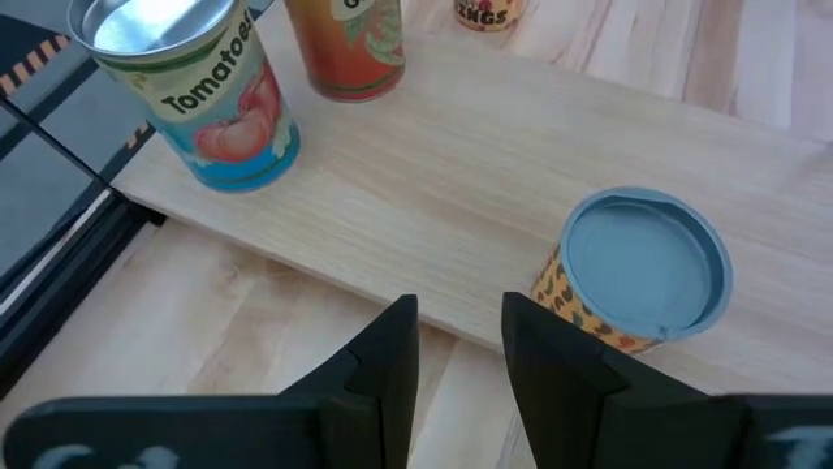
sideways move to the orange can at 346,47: 5.5 cm left
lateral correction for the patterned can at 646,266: Right
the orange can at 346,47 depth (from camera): 25.2 cm
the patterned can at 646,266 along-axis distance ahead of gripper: 5.9 cm
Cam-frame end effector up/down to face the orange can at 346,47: Up
